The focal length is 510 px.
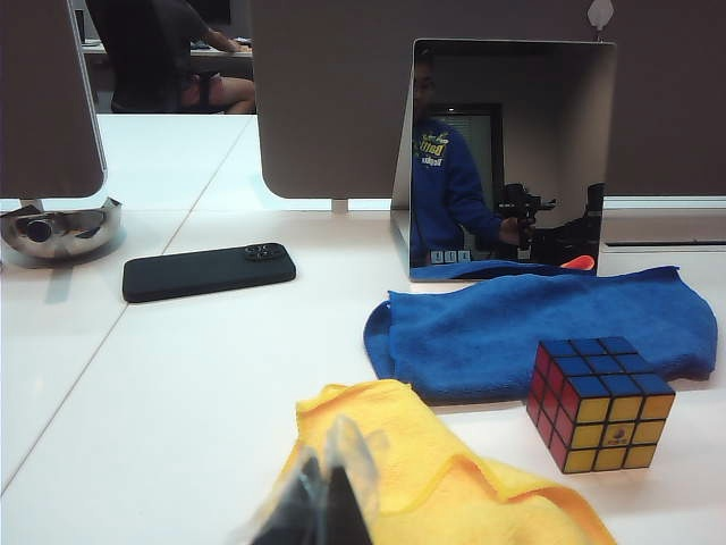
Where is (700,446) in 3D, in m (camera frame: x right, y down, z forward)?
(0.209, 0.110, 0.330)

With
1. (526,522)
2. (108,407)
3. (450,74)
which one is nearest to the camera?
(526,522)

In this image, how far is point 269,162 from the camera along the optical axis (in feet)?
2.184

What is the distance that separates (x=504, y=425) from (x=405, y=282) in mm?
211

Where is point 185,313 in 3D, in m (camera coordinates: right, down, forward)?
(-0.167, 0.036, 0.462)

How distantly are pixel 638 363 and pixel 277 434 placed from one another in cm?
22.8

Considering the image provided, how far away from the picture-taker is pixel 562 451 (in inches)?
12.05

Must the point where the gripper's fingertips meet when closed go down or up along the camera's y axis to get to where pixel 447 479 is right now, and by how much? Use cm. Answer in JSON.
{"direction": "down", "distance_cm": 6.9}

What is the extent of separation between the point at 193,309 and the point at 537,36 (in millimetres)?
505

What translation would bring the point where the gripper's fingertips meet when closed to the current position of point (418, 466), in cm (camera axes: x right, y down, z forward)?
(3.4, 6.6, 18.5)

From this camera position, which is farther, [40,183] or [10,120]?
[40,183]

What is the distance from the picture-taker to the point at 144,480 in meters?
0.298

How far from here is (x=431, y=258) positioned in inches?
20.91

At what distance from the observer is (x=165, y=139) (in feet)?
3.545

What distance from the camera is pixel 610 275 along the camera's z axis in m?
0.550

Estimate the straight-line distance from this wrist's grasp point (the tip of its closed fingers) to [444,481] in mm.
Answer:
193

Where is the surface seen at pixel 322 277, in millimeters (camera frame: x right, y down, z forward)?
(-52, 4, 534)

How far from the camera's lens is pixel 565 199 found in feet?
1.733

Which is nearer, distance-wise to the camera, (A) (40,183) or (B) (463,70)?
(B) (463,70)

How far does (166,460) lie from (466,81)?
411mm

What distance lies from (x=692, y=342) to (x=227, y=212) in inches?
21.64

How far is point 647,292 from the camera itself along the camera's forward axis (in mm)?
495

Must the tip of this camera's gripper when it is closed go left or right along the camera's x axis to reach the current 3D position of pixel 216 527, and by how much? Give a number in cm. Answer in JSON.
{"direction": "left", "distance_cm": 7.3}

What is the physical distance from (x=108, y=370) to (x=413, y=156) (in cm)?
32.7

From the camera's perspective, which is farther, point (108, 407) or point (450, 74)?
point (450, 74)

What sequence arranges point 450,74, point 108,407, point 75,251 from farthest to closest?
point 75,251 → point 450,74 → point 108,407

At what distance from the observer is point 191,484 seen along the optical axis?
29.7cm
